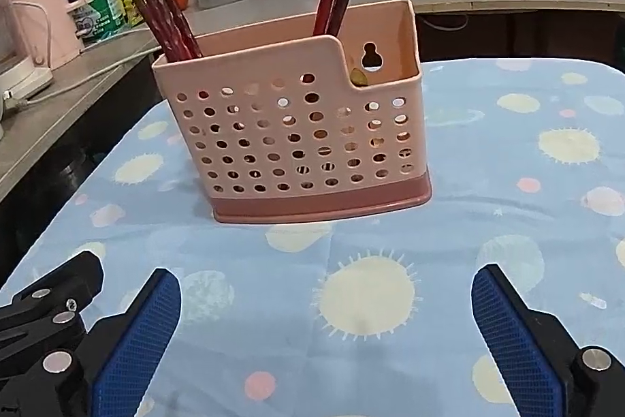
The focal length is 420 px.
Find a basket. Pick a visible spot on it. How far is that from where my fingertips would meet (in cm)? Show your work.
Where the fingertips would meet: pixel (330, 279), depth ≈ 12.9 cm
Basket: pixel (284, 140), depth ≈ 30.0 cm
Ahead = object depth - fingertip depth = 30.0 - 12.9 = 17.1 cm
Right of the fingertips ≈ -3.1 cm
Down from the fingertips ≈ -5.3 cm
Straight-line distance = √(ahead² + right² + down²) = √(17.1² + (-3.1)² + (-5.3)²) = 18.2 cm
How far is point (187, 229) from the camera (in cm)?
35.4
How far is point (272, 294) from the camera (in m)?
0.282
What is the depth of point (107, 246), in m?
0.352
